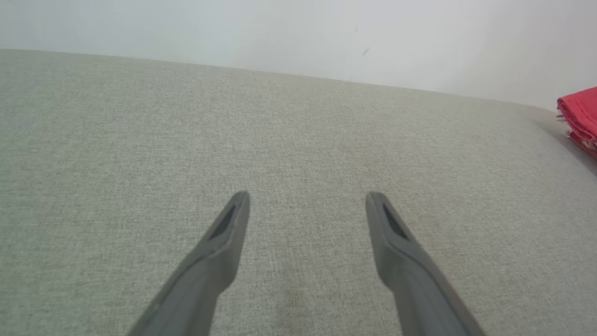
What depth does the camera see the spot at pixel (356, 125) at? No need to be exact.
288 mm or so.

need distance the spot at pixel (143, 263) to the spot at pixel (356, 125)
No need to be exact.
Approximately 215 mm.

Estimate the distance between the camera and the spot at pixel (360, 209). No need to be exact.
Somewhere near 203 mm.

Estimate the distance between the camera and the spot at pixel (143, 263). No need to be exact.
148 mm or so.

camera to the spot at pixel (310, 330) distance pls
No need to be exact.
Approximately 142 mm.

Estimate depth: the spot at pixel (449, 188). No need to be exact.
242 mm from the camera.

